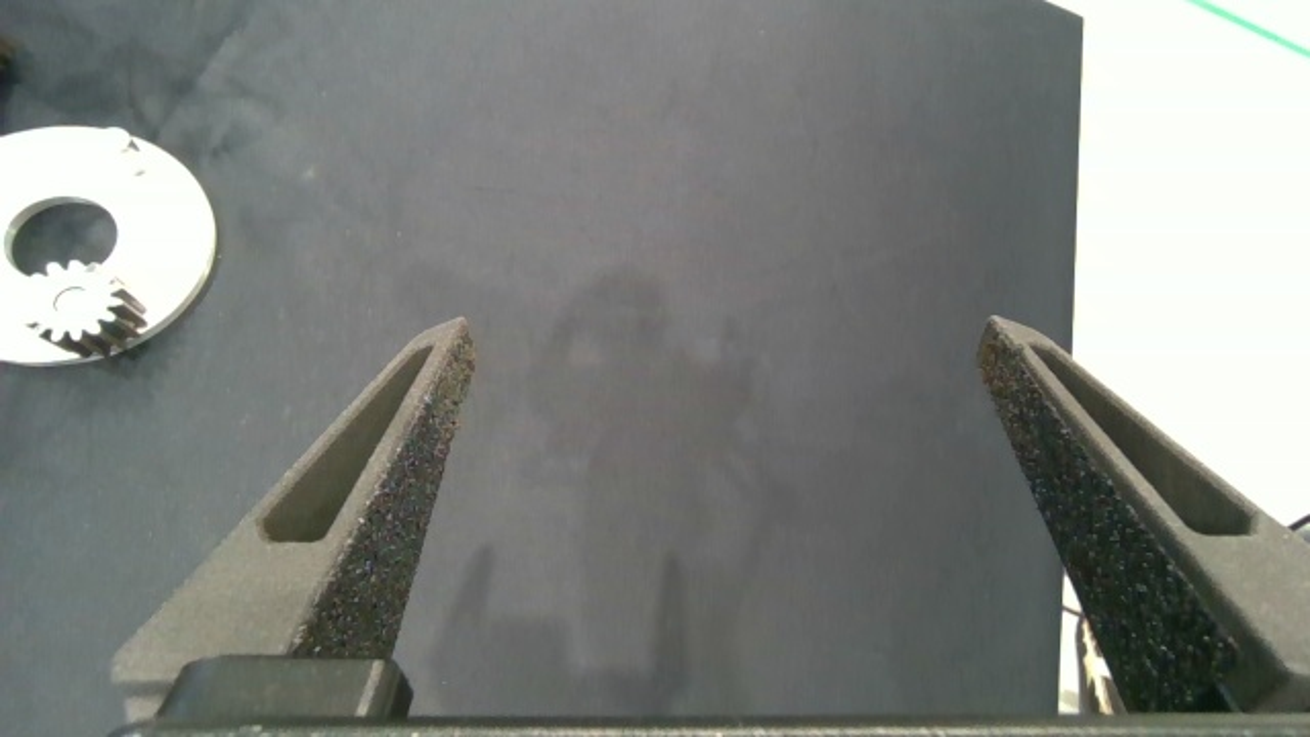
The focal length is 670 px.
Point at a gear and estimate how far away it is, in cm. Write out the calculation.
Position in the image: (89, 320)
Edge pixels: (85, 355), (89, 265)
Apparent size = sqrt((89 - 85)^2 + (355 - 265)^2) = 90 px
True size: about 4.6 cm
Depth = focal length * true size / apparent size = 670 * 4.6 / 90 = 34.2 cm
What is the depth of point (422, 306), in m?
0.39
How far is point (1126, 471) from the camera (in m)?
0.09
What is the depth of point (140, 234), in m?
0.36
